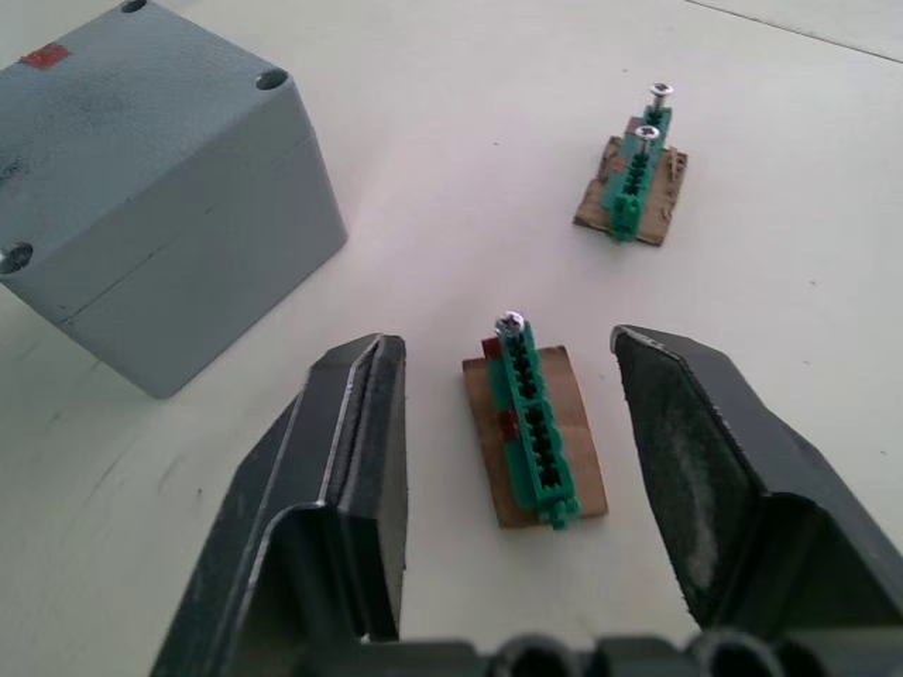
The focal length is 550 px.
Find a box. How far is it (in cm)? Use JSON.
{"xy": [154, 212], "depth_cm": 11.9}
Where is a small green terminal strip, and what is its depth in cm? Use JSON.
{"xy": [535, 430], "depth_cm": 12.1}
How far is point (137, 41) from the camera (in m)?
0.14
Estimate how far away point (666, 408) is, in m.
0.08
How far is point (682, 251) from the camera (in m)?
0.16
